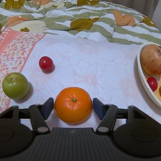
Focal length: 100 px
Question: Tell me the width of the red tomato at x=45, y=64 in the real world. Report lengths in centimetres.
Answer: approx. 3.0 centimetres

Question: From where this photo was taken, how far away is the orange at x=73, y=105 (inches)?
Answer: approx. 5.1 inches

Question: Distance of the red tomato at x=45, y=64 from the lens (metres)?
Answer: approx. 0.199 metres

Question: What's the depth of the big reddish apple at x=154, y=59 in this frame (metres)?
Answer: approx. 0.156 metres

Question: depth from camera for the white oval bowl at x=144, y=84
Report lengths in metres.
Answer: approx. 0.164 metres

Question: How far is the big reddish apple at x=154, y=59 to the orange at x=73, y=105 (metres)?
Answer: approx. 0.178 metres

